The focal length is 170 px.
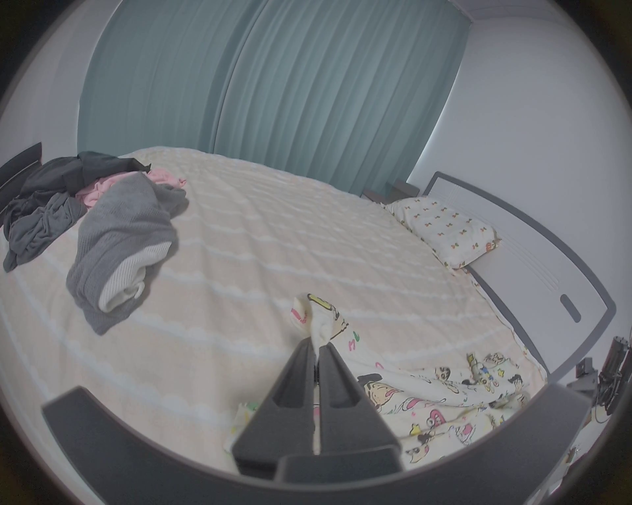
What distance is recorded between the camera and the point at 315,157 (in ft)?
4.068

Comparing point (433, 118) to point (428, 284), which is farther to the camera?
point (433, 118)

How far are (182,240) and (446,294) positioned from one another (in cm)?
68.6

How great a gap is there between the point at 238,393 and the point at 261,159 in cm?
138.7

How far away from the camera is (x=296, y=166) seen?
126.0 cm

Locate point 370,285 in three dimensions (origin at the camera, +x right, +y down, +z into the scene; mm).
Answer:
(118, 69, 343)

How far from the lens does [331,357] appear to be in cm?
7.5

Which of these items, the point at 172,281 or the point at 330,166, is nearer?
the point at 172,281

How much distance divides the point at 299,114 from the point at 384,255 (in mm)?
1174

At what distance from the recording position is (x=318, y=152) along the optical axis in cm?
121.8

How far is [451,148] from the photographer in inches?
38.69

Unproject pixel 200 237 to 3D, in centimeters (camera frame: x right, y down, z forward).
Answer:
(-20.6, -2.7, 27.4)

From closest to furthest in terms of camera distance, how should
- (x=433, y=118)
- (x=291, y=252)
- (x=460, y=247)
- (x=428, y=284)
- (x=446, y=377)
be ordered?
(x=446, y=377), (x=291, y=252), (x=428, y=284), (x=460, y=247), (x=433, y=118)

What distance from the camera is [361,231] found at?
1.923 ft

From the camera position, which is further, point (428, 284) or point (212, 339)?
point (428, 284)

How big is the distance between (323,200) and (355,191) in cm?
89.0

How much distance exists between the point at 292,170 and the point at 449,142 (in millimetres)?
1317

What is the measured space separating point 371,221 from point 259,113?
42.50 inches

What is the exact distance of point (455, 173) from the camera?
95.2 cm

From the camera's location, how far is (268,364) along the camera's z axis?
15.4 centimetres

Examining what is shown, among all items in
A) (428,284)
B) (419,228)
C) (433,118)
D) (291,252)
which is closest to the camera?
(291,252)

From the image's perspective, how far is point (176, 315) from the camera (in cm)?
15.9

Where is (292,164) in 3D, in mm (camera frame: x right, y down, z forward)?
(-172, -692, 1243)
